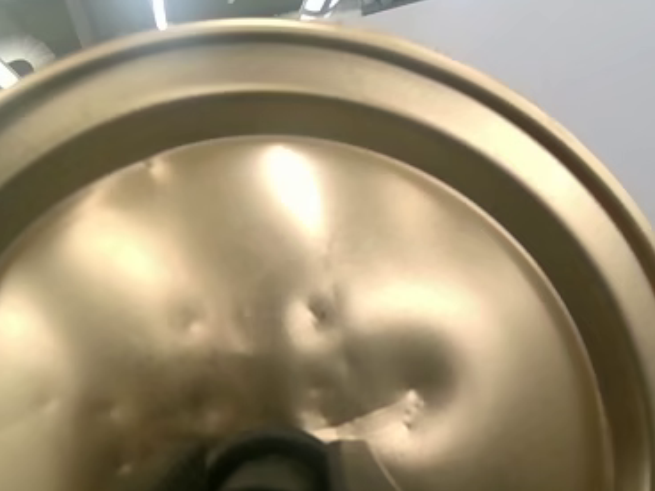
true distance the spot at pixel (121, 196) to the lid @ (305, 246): 45mm
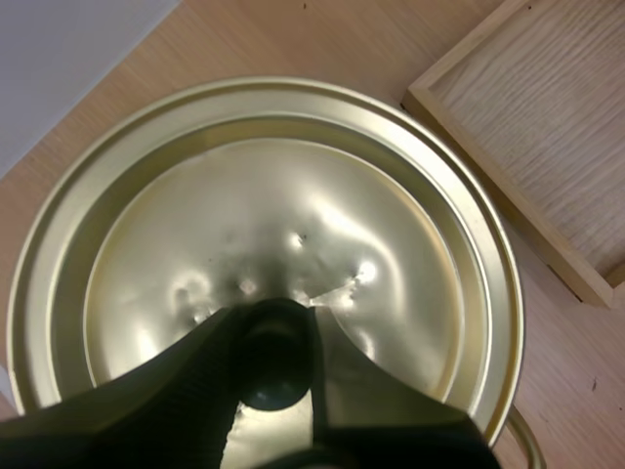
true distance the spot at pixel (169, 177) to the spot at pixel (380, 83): 146mm
